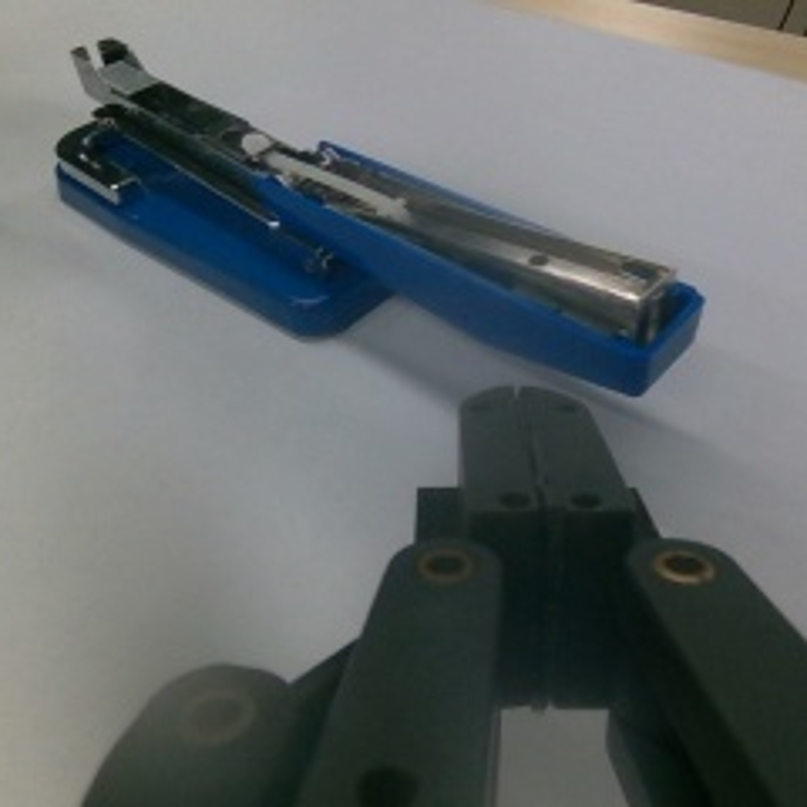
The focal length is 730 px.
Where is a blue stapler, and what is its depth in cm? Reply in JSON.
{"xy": [307, 230], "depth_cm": 18.1}
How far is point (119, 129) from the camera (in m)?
0.226
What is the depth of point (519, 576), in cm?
7.6
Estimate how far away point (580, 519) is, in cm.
7.6
